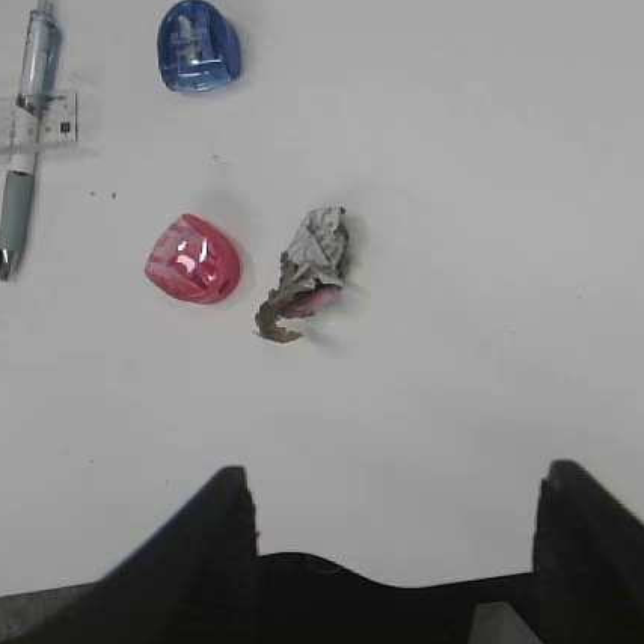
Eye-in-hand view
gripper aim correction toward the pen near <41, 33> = left: 17.1 centimeters, up: 5.3 centimeters
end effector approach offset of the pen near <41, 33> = 31.1 centimeters
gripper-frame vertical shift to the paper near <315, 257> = down: 3.8 centimeters
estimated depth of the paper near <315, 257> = 34.4 centimeters
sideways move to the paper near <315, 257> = left: 3.1 centimeters
